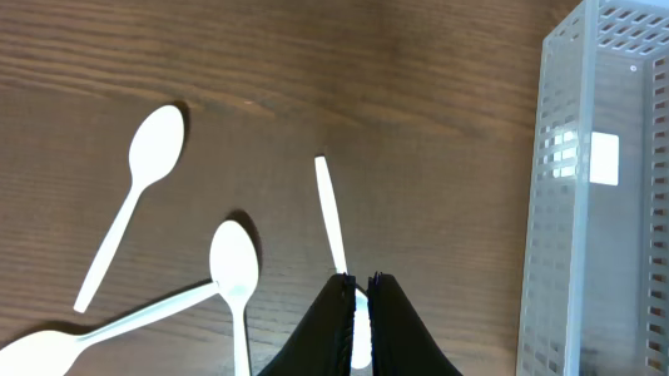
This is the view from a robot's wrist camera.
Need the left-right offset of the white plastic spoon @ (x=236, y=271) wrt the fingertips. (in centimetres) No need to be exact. From here, 9 centimetres left.
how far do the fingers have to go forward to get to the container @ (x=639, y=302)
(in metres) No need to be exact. The container @ (x=639, y=302): 0.18 metres.
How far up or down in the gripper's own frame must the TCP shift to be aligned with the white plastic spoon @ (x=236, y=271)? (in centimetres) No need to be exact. Move 15 centimetres down.
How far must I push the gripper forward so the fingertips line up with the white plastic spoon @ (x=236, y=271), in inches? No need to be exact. 7 inches in the pointing direction.
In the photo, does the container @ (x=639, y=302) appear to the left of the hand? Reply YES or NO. NO
